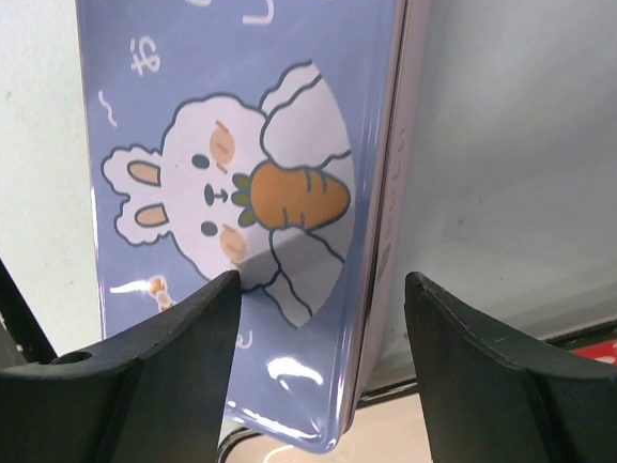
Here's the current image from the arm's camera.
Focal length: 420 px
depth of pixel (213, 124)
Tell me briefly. Along the camera's viewing axis, pixel (213, 124) is 141 mm out.
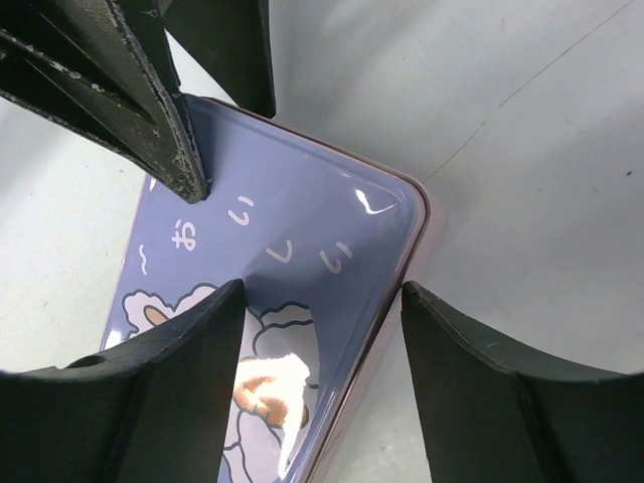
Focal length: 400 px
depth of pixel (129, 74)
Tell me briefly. Along the camera's viewing axis, pixel (129, 74) is 116 mm out.
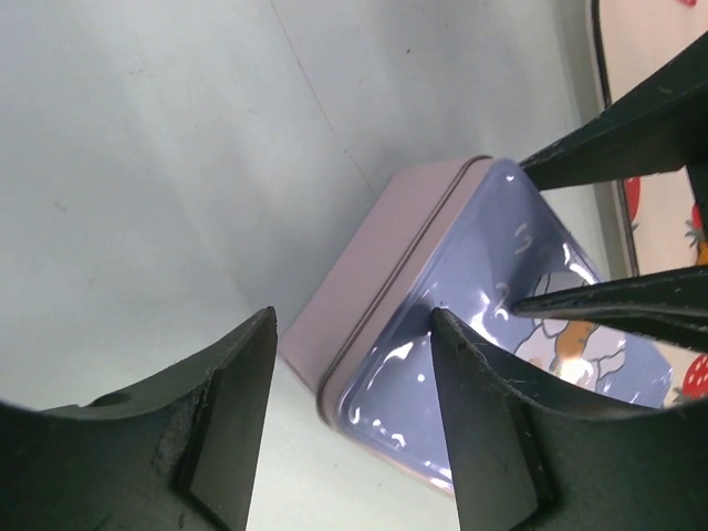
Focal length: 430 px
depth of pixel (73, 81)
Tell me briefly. Along the camera's viewing axis, pixel (73, 81) is 150 mm out.
